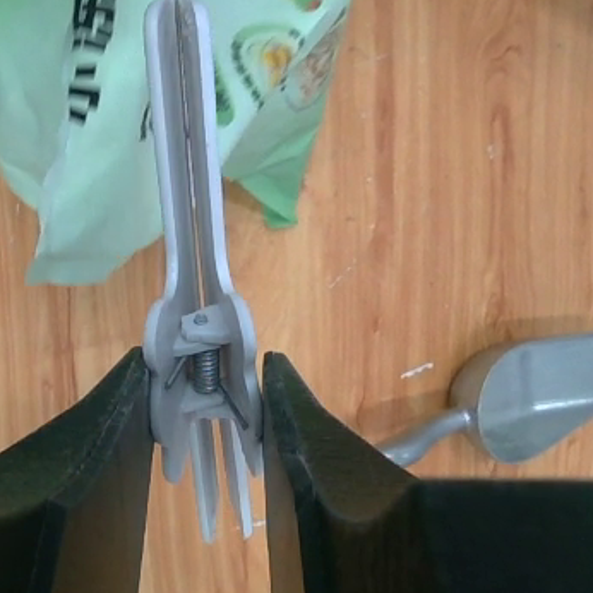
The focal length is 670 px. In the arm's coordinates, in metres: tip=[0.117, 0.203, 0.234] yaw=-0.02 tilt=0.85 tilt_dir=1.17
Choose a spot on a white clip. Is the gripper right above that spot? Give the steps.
White clip: at (199, 329)
Where the gripper would land: (209, 369)
Gap right in the image ≈ -0.004 m
Gap up in the image ≈ 0.011 m
Image right, in the arm's axes = (cos(yaw), sin(yaw)) = (cos(-0.02), sin(-0.02)) = (1.000, -0.020)
Image up, in the arm's axes = (-sin(yaw), cos(yaw)) = (0.020, 1.000)
Move = gap right * image right + gap up * image up = -0.004 * (1.000, -0.020) + 0.011 * (0.020, 1.000) = (-0.004, 0.011) m
Goal = tip + move = (0.117, 0.203) + (-0.004, 0.011) = (0.113, 0.214) m
Distance to move = sqrt((-0.004)^2 + 0.011^2) = 0.012 m
Lined up (within 0.02 m)? 0.012 < 0.02, so yes
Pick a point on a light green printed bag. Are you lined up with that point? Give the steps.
Light green printed bag: at (77, 88)
Where the gripper would land: (209, 369)
Gap right in the image ≈ -0.022 m
Gap up in the image ≈ 0.066 m
Image right, in the arm's axes = (cos(yaw), sin(yaw)) = (cos(-0.02), sin(-0.02)) = (1.000, -0.020)
Image up, in the arm's axes = (-sin(yaw), cos(yaw)) = (0.020, 1.000)
Move = gap right * image right + gap up * image up = -0.022 * (1.000, -0.020) + 0.066 * (0.020, 1.000) = (-0.021, 0.066) m
Goal = tip + move = (0.117, 0.203) + (-0.021, 0.066) = (0.096, 0.269) m
Distance to move = sqrt((-0.021)^2 + 0.066^2) = 0.069 m
Lined up (within 0.02 m)? 0.069 >= 0.02, so no
